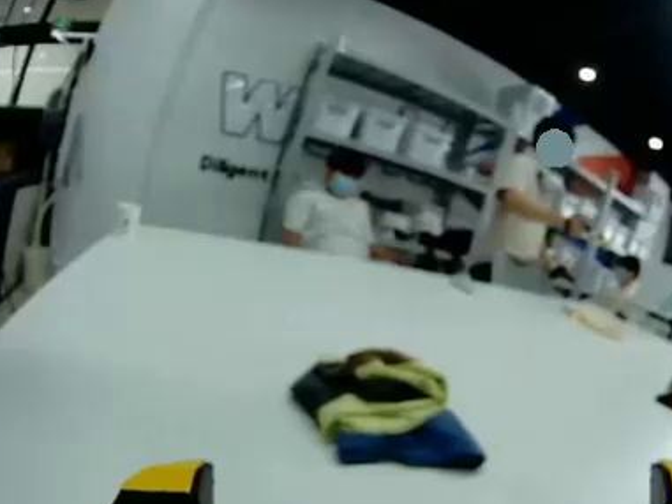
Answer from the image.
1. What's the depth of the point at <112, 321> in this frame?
Approximately 56.5 cm
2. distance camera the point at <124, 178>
Approximately 236.9 cm
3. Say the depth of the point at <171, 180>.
Approximately 258.9 cm
